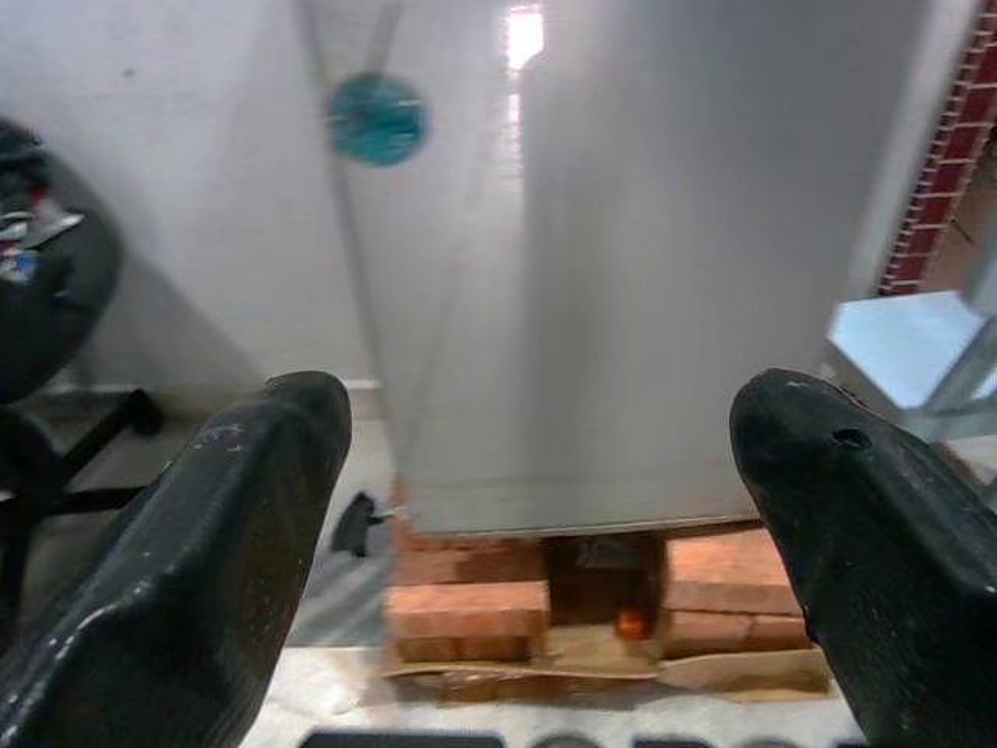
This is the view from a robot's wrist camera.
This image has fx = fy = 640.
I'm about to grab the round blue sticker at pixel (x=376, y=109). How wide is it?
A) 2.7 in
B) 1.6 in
A
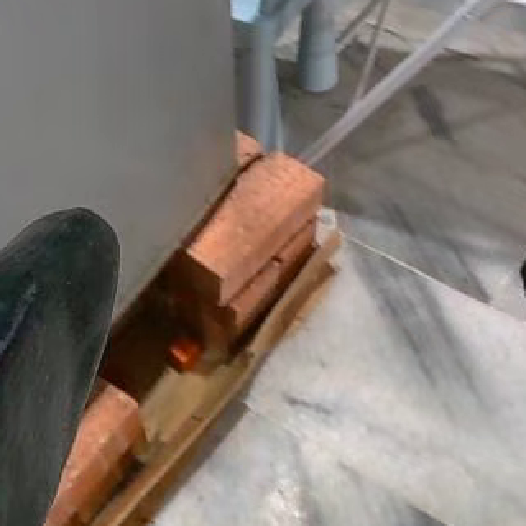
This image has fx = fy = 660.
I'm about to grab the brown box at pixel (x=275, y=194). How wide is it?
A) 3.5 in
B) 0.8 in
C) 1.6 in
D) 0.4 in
A
